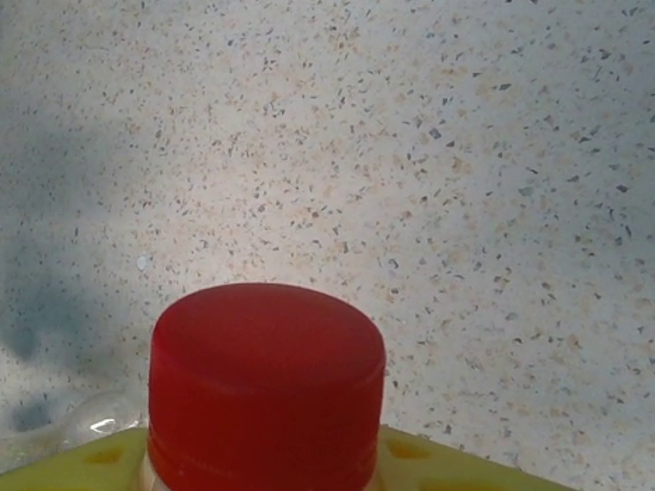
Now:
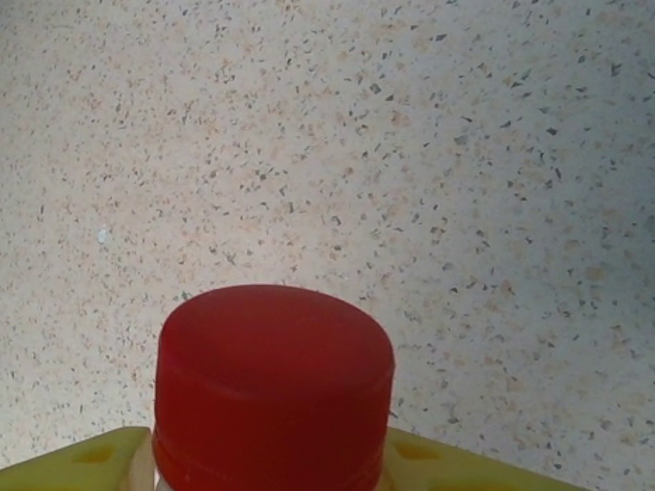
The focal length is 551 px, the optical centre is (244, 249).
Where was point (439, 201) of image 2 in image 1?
[503, 251]
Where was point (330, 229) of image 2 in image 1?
[387, 271]
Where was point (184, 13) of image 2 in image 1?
[230, 43]
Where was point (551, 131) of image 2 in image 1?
[622, 188]
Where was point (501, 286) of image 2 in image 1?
[567, 340]
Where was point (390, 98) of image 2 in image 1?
[451, 145]
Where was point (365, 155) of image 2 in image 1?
[424, 199]
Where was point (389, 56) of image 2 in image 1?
[449, 102]
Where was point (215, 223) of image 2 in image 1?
[264, 258]
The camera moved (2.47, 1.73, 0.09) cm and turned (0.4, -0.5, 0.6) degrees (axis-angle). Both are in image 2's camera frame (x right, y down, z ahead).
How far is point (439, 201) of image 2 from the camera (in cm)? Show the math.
In image 1: (503, 251)
Lens distortion: small
Without the rotation = (503, 251) rotated by (-0.4, 0.5, -0.6) degrees = (509, 252)
Parallax in x = 509 - 439 = 70 px
Pixels from centre = 509 - 244 = 265 px
Depth = (focal length × move right - pixels from centre × move ahead) / parallax = (551 × 2.47 - 265 × 0.09) / 70 = (1360.97 - 23.85) / 70 = 1337.12 / 70 = 19.1 cm
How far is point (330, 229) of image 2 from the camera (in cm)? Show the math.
In image 1: (387, 271)
Lens distortion: small
Without the rotation = (387, 271) rotated by (-0.4, 0.5, -0.6) degrees = (392, 273)
Parallax in x = 392 - 330 = 62 px
Pixels from centre = 392 - 244 = 148 px
Depth = (focal length × move right - pixels from centre × move ahead) / parallax = (551 × 2.47 - 148 × 0.09) / 62 = (1360.97 - 13.32) / 62 = 1347.65 / 62 = 21.7 cm
